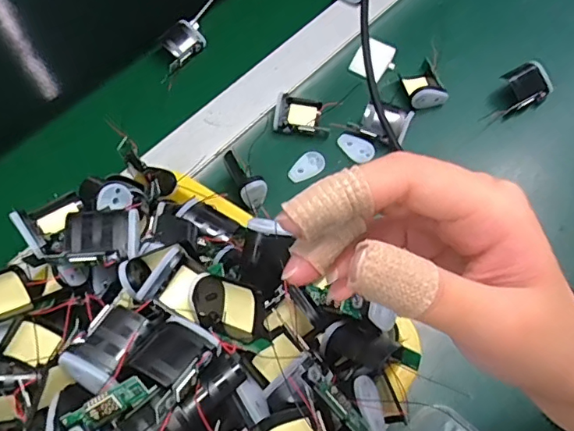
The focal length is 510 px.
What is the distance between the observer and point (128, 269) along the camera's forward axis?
0.973 feet

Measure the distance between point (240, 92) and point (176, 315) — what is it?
266mm

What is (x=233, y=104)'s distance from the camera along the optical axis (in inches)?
18.92

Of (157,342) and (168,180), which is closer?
(157,342)

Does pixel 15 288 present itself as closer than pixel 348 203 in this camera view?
No

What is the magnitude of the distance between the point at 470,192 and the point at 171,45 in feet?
1.385

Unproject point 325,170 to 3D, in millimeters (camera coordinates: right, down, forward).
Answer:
(34, -40, 449)

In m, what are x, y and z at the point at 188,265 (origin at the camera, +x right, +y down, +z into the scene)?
(-0.059, 0.030, 0.304)

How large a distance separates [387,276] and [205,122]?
0.359 m

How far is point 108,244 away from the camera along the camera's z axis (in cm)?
30.5

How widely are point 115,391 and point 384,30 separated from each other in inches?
16.84

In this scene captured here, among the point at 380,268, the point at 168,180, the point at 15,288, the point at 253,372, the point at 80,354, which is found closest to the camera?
the point at 380,268

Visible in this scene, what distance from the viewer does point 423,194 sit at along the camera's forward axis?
0.515ft

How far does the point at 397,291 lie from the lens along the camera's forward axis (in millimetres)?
150

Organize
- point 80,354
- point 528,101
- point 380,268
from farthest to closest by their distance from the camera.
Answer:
point 528,101 > point 80,354 > point 380,268

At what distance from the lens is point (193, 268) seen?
0.304m

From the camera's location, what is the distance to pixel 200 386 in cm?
26.3

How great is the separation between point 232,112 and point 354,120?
0.114 metres

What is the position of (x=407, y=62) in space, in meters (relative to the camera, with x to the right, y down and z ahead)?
(0.118, -0.150, 0.496)

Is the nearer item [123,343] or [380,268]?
[380,268]

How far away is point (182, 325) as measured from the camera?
0.276 meters

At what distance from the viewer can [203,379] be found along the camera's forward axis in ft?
0.869
